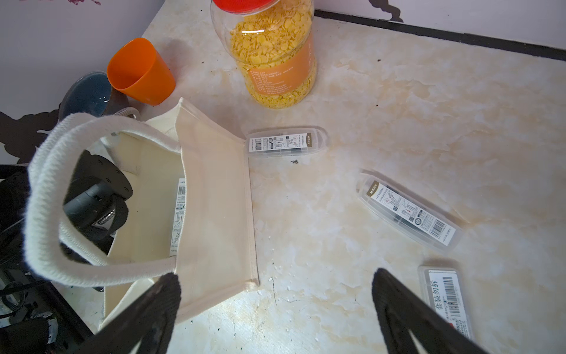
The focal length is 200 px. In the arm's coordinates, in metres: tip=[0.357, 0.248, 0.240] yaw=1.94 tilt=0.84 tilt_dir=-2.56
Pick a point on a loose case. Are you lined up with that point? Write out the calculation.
Loose case: at (286, 143)
Spot straight below the gripper: (310, 260)
Offset right in the image ≈ -0.030 m
Offset up in the image ≈ 0.178 m
Image right, in the arm's axes = (cos(yaw), sin(yaw)) = (cos(1.94), sin(1.94)) = (-0.361, 0.933)
Image up, in the arm's axes = (-sin(yaw), cos(yaw)) = (-0.933, -0.361)
Move = offset right * image right + offset up * image up = -0.030 * (-0.361, 0.933) + 0.178 * (-0.933, -0.361) = (-0.155, -0.092) m
Target = tip + move = (0.357, 0.248) + (-0.155, -0.092) = (0.202, 0.156) m
Length of the move = sqrt((-0.155)^2 + (-0.092)^2) = 0.180 m
Lined up (within 0.02 m)? 0.180 >= 0.02, so no
